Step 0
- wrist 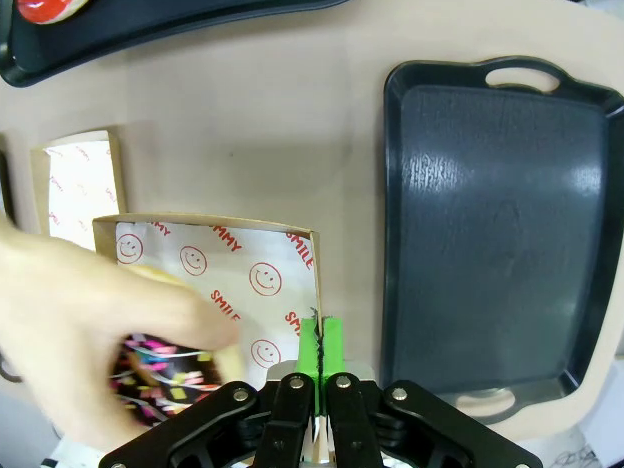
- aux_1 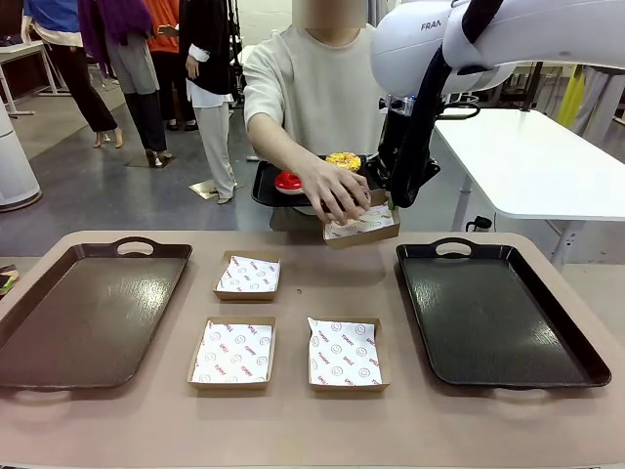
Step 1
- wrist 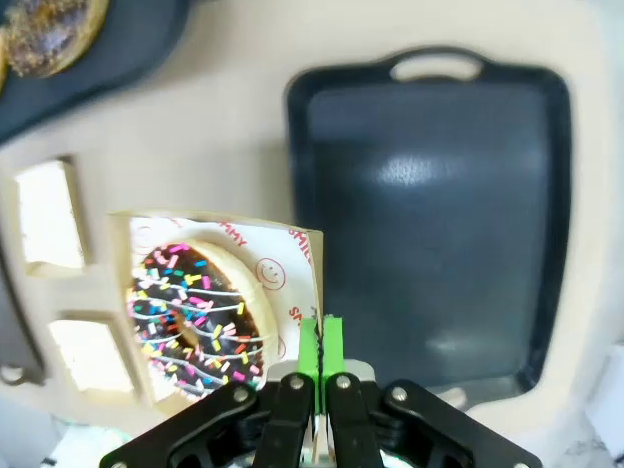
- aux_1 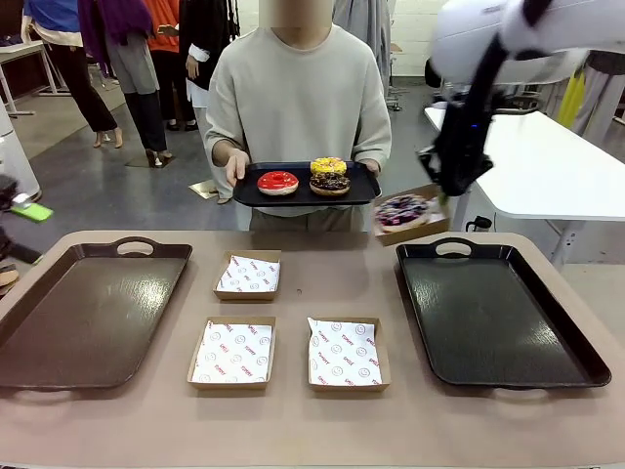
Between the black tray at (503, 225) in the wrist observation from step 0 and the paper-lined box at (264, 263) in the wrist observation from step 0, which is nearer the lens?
paper-lined box
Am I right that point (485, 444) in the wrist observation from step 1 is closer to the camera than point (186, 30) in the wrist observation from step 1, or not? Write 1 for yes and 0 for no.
1
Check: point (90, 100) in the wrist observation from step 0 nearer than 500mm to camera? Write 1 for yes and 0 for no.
1
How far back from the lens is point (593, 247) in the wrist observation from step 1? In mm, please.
343
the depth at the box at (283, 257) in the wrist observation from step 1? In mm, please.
157
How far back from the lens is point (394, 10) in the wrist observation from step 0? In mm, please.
294
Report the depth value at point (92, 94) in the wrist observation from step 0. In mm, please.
337
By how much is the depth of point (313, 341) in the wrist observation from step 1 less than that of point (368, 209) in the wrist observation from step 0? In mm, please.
226
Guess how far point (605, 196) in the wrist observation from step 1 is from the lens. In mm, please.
324
